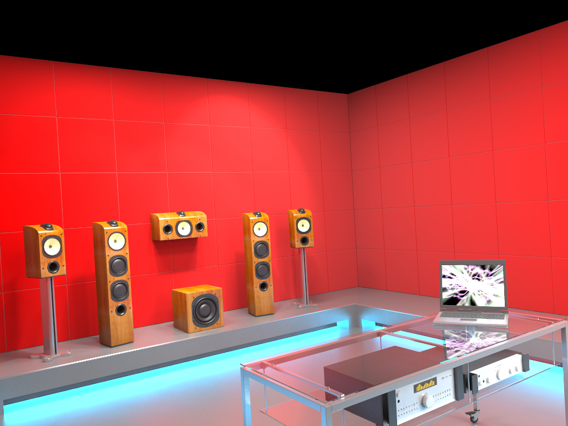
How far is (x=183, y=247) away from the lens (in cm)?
504

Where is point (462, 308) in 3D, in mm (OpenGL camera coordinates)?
(954, -507, -2624)

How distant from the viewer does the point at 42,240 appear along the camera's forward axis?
12.4ft

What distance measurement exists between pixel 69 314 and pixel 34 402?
3.06 feet

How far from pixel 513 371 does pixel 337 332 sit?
2973 millimetres

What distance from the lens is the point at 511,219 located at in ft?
15.1

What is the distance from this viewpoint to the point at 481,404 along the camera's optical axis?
3.12 meters

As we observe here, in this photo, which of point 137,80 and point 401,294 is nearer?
point 137,80

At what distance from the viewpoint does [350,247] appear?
6.33m

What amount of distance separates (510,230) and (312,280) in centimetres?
232

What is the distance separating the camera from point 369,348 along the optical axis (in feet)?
6.96

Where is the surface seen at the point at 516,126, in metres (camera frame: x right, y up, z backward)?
(2.14, 0.80, -4.52)

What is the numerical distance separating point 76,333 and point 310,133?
134 inches

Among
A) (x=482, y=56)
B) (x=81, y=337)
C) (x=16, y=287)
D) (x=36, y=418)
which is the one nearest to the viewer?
(x=36, y=418)

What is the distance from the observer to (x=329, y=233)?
20.1 feet

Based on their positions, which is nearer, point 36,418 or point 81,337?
point 36,418

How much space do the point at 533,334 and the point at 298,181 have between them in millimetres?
3874

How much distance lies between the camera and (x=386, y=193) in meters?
5.90

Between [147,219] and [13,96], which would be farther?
[147,219]

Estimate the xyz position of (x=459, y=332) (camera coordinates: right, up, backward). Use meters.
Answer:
(0.82, -0.56, -2.28)

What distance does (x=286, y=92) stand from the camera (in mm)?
5819

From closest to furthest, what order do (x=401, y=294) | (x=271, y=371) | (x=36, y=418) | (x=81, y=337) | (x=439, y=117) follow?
(x=271, y=371)
(x=36, y=418)
(x=81, y=337)
(x=439, y=117)
(x=401, y=294)

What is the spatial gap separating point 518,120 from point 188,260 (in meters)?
3.45
